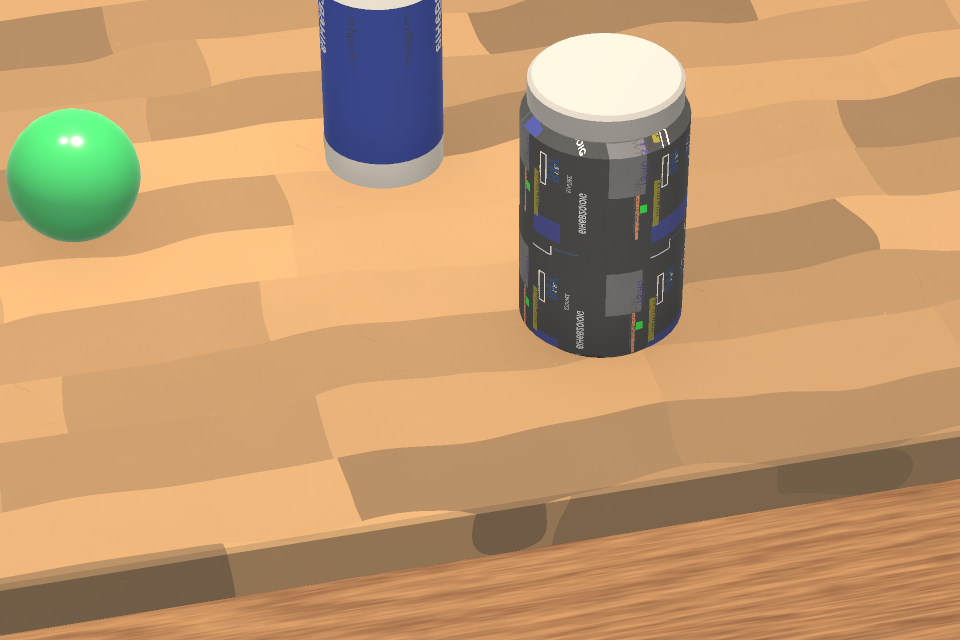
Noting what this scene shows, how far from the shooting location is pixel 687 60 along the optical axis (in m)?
1.570

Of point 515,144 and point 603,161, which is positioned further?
point 515,144

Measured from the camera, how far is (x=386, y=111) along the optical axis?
144.8cm

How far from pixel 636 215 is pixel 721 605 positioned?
1.285 metres

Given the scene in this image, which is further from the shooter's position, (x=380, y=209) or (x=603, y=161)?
(x=380, y=209)

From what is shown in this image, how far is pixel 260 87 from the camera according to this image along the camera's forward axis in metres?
1.551

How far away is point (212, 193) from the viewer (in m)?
1.474

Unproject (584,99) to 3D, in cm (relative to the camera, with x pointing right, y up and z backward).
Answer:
(4.7, 9.8, -129.2)

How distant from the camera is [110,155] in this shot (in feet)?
4.613

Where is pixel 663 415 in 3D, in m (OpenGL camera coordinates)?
(0.084, -0.044, -1.334)

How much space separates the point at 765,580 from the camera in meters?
2.579

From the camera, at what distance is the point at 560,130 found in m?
1.293

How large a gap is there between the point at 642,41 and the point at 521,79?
0.232 m

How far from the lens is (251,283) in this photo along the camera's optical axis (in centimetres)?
141.5

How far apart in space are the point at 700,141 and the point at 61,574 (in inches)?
17.35

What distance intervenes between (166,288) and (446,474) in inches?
7.67

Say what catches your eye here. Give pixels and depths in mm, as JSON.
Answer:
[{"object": "jar", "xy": [603, 194], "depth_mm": 1302}]
